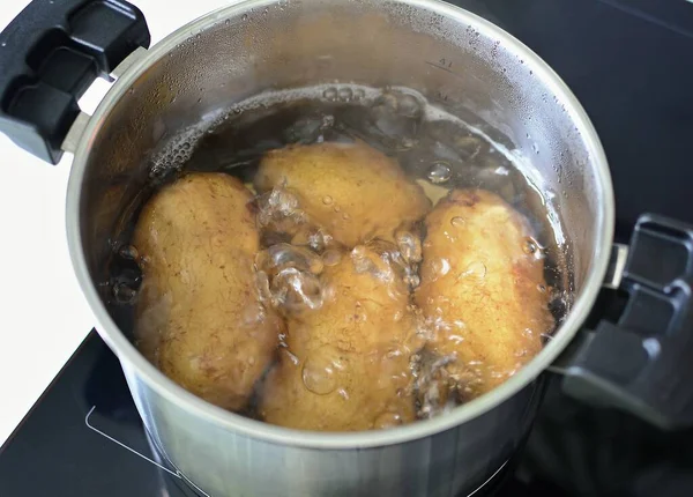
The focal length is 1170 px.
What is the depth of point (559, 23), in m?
0.546
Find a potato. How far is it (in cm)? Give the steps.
Position in the image: (202, 289)
Endpoints: (188, 176), (223, 407)
Size in pixels = sqrt((223 - 188)**2 + (407 - 176)**2) = 234 px
True size ~ 9.3 cm
Distance = focal length * true size / size in pixels = 1170 * 9.3 / 234 = 46.5 cm
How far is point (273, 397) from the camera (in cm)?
44.7
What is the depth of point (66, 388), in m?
0.490
